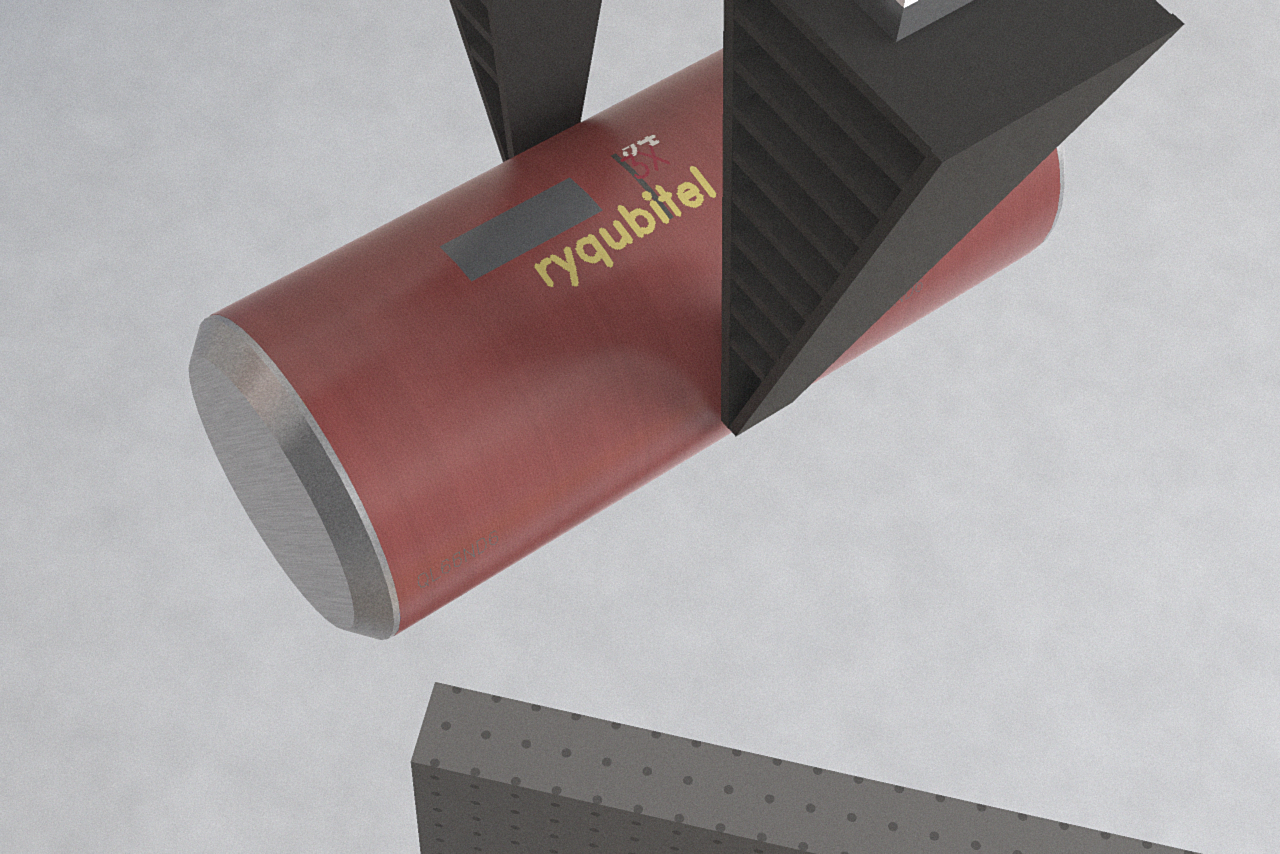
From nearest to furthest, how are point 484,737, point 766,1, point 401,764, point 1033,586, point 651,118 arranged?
point 766,1 < point 651,118 < point 484,737 < point 401,764 < point 1033,586

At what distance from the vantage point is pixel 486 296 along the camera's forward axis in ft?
0.968

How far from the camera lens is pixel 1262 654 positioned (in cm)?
179.3

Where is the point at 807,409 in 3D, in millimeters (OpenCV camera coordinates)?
(150, -16, 1906)

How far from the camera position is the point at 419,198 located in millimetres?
2016

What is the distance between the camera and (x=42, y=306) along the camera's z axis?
6.327 feet

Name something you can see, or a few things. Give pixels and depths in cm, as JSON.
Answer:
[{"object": "can", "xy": [509, 357], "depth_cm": 29.3}]

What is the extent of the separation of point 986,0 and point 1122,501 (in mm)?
1694

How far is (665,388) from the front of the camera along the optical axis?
0.305 metres

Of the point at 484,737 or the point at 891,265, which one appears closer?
the point at 891,265

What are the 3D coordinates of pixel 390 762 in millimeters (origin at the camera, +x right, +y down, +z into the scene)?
(-199, 268, 1704)

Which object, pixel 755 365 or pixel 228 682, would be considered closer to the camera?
pixel 755 365

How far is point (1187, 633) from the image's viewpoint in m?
1.801

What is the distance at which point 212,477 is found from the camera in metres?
1.840

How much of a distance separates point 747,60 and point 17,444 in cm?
170.1

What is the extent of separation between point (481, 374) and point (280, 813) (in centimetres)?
144.3

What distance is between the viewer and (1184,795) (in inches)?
67.74
